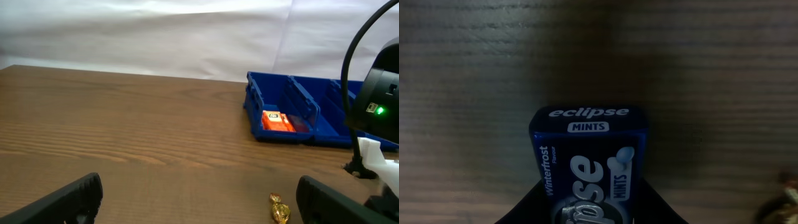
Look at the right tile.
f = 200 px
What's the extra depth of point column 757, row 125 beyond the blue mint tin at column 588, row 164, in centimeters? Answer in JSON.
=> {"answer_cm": 2.5}
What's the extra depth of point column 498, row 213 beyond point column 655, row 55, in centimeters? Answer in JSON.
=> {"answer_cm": 3.4}
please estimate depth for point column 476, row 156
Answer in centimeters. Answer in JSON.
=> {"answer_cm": 9.3}
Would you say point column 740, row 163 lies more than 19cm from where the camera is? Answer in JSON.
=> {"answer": false}
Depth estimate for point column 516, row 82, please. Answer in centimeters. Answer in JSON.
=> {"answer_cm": 7.9}
